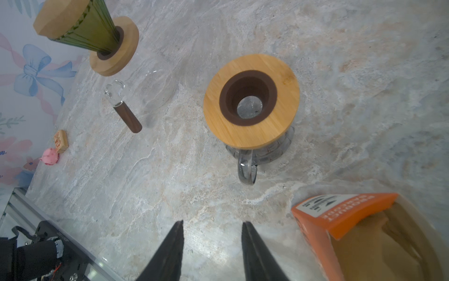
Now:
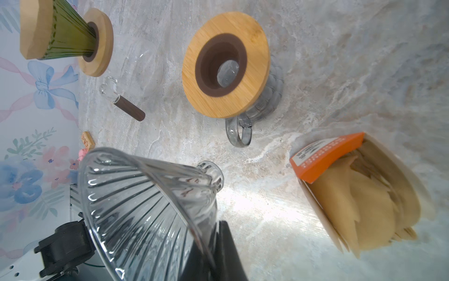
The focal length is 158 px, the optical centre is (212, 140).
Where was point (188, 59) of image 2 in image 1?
[214, 84]
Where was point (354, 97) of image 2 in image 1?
[356, 159]
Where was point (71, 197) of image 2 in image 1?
[9, 203]
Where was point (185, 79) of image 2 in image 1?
[207, 101]
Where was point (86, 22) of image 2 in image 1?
[114, 24]
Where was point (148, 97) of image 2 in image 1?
[148, 111]
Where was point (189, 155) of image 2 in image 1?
[179, 182]
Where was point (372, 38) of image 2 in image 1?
[372, 113]
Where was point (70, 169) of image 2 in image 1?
[23, 169]
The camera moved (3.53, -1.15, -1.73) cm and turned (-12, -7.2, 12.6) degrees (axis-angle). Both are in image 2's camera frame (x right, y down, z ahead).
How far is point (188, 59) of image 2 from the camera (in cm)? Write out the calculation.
Same point in image 1: (214, 84)
Lens distortion: small, but non-square pixels can throw off triangulation
Depth ~ 18.5 cm
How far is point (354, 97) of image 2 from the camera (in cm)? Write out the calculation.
Same point in image 1: (356, 159)
Lens distortion: small
With the camera's turn undone = (356, 159) rotated by (12, 7.2, -12.6) degrees = (398, 87)
Disparity in x = 398 - 354 = 44 px
Pixels from centre = 398 - 212 = 186 px
Depth = (focal length * move right - pixels from centre * move ahead) / disparity = (158 * 3.53 - 186 * (-1.73)) / 44 = (557.74 - (-321.78)) / 44 = 879.52 / 44 = 20.0 cm
